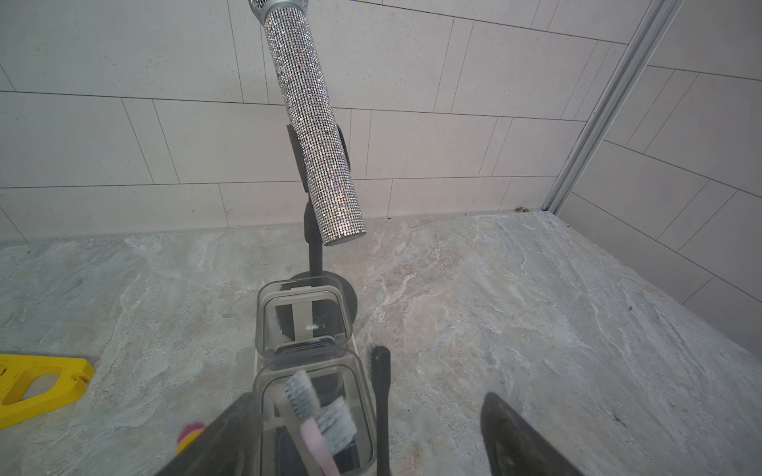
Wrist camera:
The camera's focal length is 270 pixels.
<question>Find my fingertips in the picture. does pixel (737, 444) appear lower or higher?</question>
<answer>lower</answer>
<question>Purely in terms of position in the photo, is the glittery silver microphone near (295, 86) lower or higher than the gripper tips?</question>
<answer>higher</answer>
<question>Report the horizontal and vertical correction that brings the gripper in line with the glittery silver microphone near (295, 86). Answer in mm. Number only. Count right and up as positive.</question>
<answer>[-59, +101]</answer>
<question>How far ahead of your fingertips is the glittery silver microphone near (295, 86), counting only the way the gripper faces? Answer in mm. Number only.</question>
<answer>179</answer>
